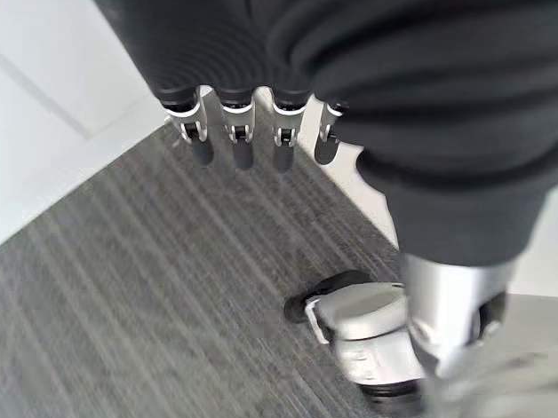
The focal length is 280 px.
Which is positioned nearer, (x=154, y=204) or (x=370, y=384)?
(x=370, y=384)

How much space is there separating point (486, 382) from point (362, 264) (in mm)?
468

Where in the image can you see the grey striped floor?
[128,300]

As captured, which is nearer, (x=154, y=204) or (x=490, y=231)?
(x=490, y=231)

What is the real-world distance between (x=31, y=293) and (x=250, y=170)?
0.552 meters

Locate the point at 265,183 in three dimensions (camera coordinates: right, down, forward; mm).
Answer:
(-31, -60, 663)

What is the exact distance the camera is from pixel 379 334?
8.28 inches

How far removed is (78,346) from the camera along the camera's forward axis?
578 millimetres

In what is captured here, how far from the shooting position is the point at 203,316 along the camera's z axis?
58.0cm

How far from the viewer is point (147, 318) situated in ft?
1.921

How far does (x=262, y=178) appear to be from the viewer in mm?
666

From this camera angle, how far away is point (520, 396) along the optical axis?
0.126 m

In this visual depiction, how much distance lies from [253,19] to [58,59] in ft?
1.962

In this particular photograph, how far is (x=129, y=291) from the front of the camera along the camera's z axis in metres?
0.603

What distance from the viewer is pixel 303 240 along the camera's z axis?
0.618m

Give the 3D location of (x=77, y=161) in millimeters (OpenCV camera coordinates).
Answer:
(-471, -109, 675)

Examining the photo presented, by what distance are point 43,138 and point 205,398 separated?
0.618m

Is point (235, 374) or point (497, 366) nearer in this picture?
point (497, 366)
